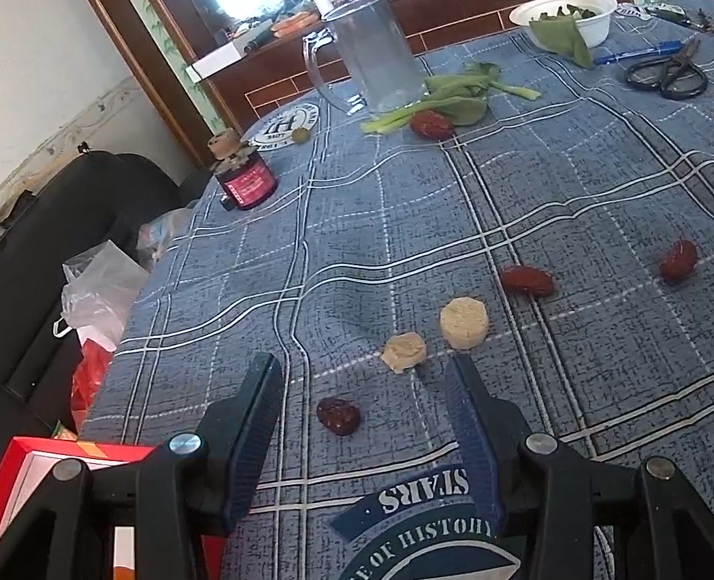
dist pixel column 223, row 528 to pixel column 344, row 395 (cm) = 18
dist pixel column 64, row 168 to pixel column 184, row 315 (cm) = 113
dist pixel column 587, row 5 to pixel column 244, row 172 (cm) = 52
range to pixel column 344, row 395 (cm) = 24
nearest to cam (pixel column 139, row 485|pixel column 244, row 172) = pixel column 139, row 485
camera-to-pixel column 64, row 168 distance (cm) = 108
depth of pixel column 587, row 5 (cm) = 42
